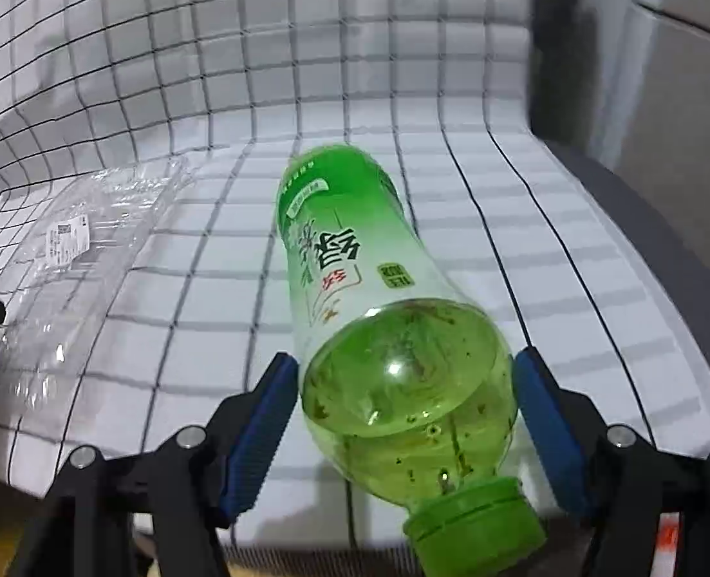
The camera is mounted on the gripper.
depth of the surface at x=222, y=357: 187 mm
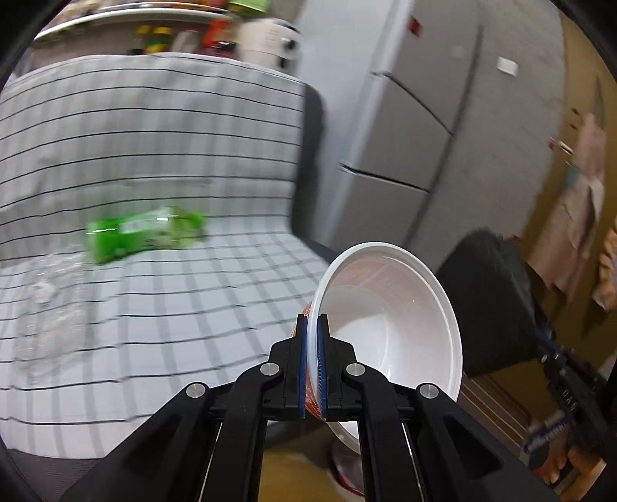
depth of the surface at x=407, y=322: 178 mm
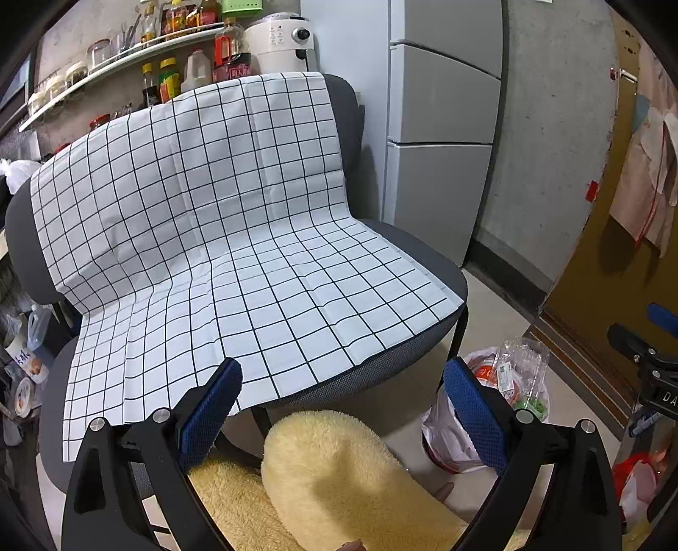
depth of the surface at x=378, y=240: 495 mm
